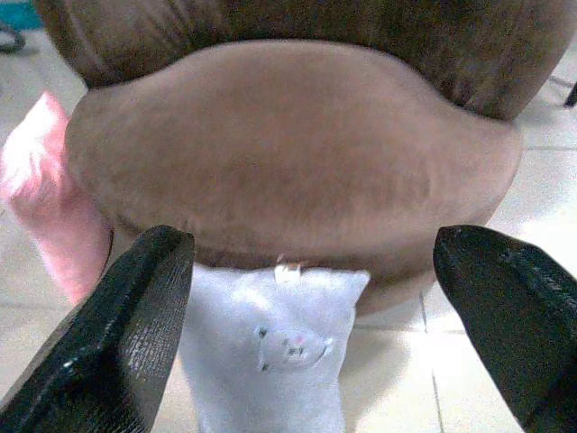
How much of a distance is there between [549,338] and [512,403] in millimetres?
22

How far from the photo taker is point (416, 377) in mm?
707

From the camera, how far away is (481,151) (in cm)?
54.0

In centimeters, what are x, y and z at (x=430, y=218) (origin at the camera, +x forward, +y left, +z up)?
(48.3, -18.9, -0.9)

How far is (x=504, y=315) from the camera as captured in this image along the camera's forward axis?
74mm

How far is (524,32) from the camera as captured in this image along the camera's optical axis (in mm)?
481

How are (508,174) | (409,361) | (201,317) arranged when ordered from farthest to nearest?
(409,361) > (508,174) > (201,317)

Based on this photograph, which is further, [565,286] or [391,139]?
[391,139]

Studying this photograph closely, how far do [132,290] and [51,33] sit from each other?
2.486ft

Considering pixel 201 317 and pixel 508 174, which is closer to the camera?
pixel 201 317

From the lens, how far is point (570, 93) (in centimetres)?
117.4

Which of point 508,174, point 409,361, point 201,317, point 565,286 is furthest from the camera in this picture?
point 409,361

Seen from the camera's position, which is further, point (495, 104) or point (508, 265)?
point (495, 104)

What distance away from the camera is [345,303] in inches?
17.42

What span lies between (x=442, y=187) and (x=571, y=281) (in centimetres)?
45.8

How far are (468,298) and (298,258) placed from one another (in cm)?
38.7

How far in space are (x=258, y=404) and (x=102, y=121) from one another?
512 mm

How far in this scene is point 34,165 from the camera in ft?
2.005

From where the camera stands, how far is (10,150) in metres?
0.629

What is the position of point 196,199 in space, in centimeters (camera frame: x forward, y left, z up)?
(49.0, 12.4, 1.7)

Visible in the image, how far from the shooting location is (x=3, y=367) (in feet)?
2.496

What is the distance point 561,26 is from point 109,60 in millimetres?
708

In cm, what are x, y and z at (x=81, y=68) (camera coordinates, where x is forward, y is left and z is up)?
(66.9, 38.4, 26.8)
